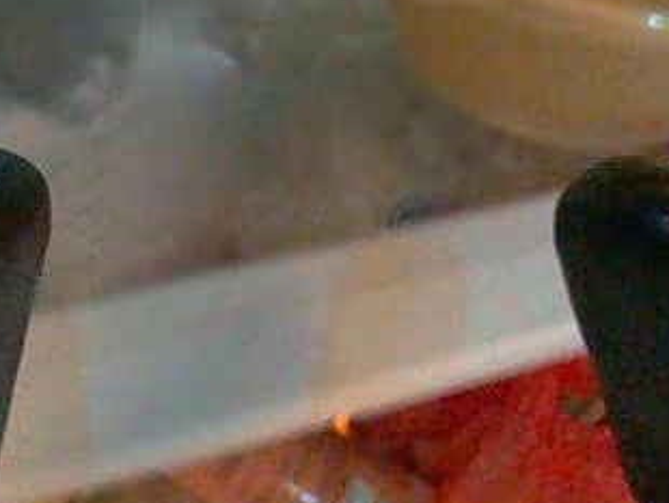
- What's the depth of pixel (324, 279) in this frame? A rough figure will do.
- Approx. 17 cm.
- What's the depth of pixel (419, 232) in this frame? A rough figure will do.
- Approx. 18 cm.
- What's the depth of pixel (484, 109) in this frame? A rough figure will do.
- Approx. 22 cm.
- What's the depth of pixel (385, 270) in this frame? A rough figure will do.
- Approx. 18 cm.
